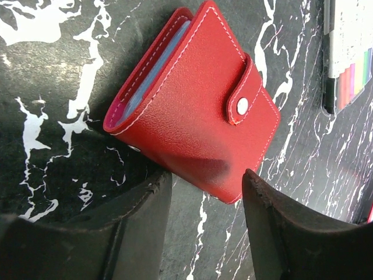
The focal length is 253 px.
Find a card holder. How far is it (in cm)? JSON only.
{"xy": [193, 104], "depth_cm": 12.1}
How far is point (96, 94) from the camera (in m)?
0.111
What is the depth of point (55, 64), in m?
0.097
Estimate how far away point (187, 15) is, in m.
0.127
